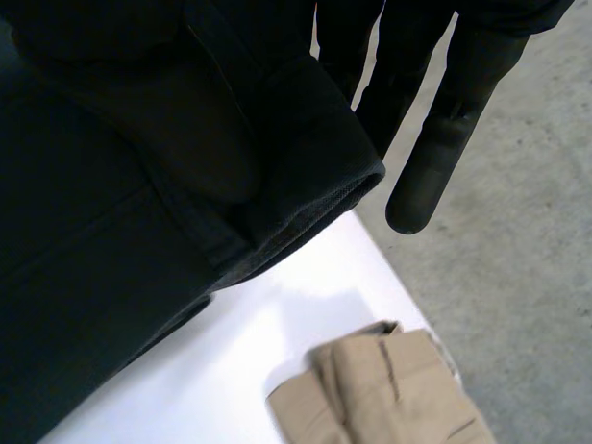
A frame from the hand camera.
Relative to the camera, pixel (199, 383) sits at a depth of 0.236 metres.
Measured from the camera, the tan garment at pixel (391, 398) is 0.289 metres away.
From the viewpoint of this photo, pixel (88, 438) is 0.175 metres away.
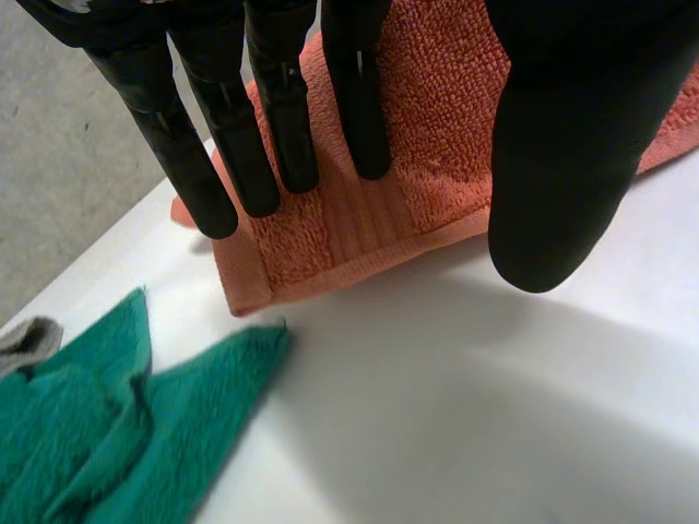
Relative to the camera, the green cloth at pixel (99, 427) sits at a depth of 0.165 metres.
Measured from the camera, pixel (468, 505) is 0.100 metres away.
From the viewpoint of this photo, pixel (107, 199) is 0.528 metres away.
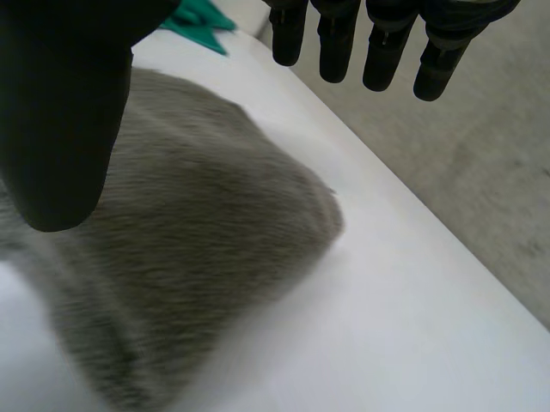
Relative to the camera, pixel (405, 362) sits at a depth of 0.252 metres.
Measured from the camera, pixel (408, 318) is 0.300 metres away.
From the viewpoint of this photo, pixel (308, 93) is 0.755 metres away.
